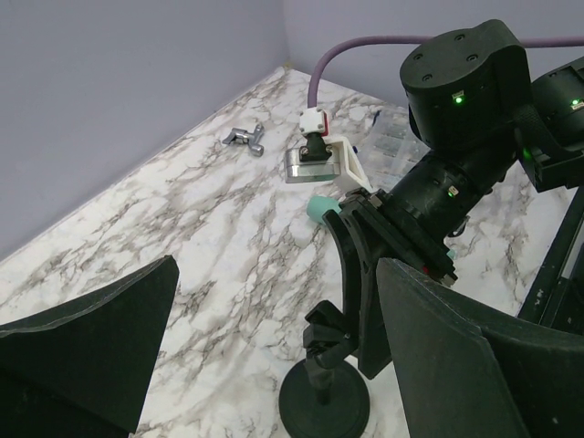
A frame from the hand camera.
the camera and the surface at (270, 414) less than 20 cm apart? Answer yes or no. no
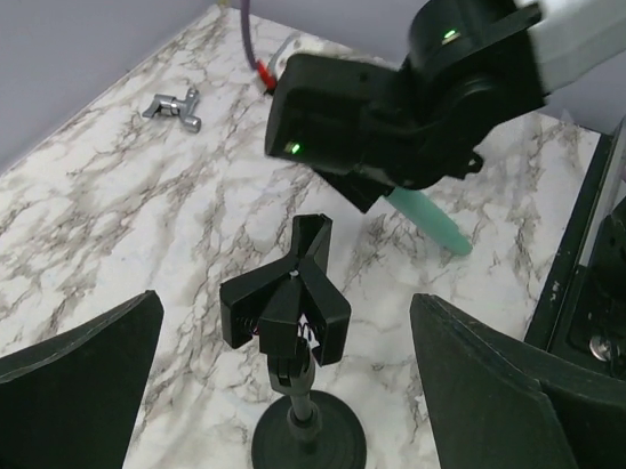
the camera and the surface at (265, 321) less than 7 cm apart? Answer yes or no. no
